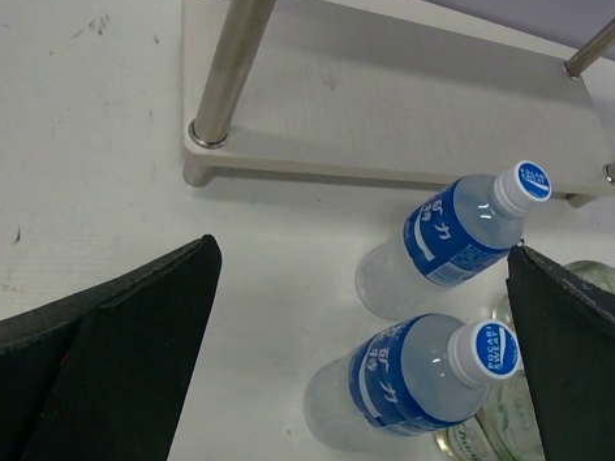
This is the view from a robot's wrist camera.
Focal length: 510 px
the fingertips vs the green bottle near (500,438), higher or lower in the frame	higher
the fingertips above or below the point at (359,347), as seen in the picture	above
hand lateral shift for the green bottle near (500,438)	right by 9 centimetres
